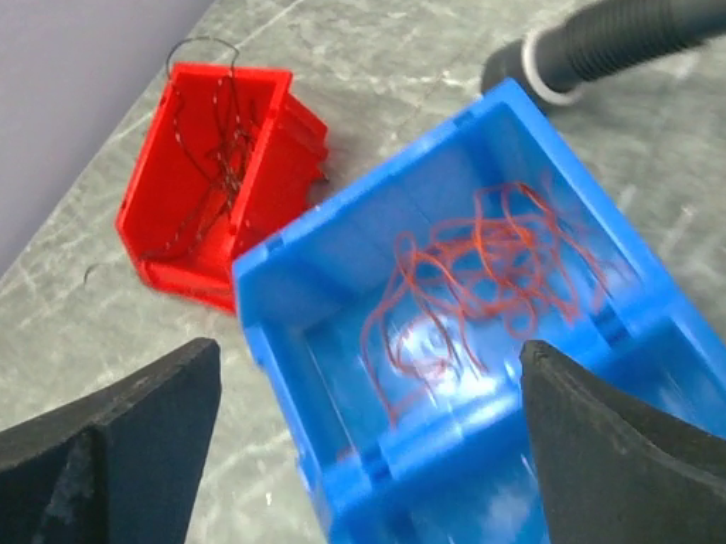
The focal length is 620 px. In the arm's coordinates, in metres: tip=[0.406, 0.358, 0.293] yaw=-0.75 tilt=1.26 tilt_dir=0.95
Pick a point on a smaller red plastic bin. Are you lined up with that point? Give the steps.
Smaller red plastic bin: pixel (190, 227)
Going straight down, the gripper lands at: (537, 449)
Gap right in the picture ~ -0.278 m
Gap up in the picture ~ 0.190 m
Picture right, in the arm's axes = (cos(yaw), sin(yaw)) = (cos(-0.75), sin(-0.75)) = (0.732, -0.682)
Picture up, in the arm's axes = (-sin(yaw), cos(yaw)) = (0.682, 0.732)
Move = gap right * picture right + gap up * picture up = -0.278 * (0.732, -0.682) + 0.190 * (0.682, 0.732) = (-0.074, 0.329) m
New position = tip + move = (0.406, 0.358) + (-0.074, 0.329) = (0.332, 0.687) m
Distance to move = sqrt((-0.074)**2 + 0.329**2) = 0.337 m
Lined up (within 0.02 m)? 0.337 >= 0.02, so no
